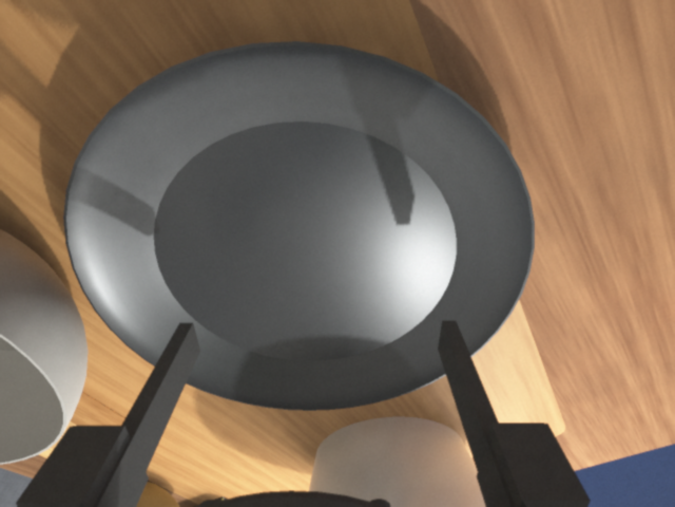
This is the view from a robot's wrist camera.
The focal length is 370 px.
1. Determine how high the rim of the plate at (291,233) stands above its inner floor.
1.6 centimeters
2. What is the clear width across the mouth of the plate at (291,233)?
19.8 centimeters
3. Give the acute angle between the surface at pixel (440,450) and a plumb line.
9°
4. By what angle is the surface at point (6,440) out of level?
84°
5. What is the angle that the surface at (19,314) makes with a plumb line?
6°
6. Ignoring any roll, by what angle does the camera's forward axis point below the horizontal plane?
53°
